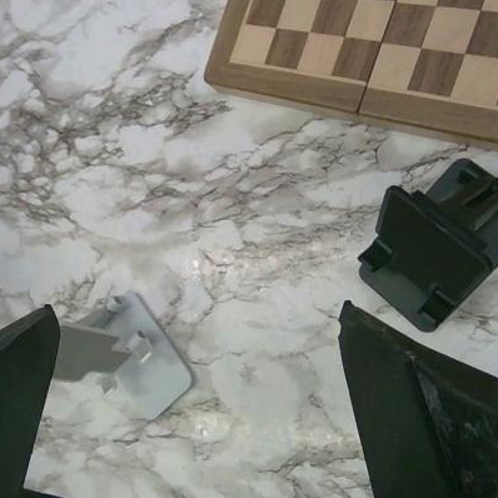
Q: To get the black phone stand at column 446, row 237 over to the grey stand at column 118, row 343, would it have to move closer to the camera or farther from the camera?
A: Farther
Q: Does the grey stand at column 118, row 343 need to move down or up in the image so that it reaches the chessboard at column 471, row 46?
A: Up
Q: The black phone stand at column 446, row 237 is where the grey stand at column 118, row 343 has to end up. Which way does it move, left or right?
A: Right
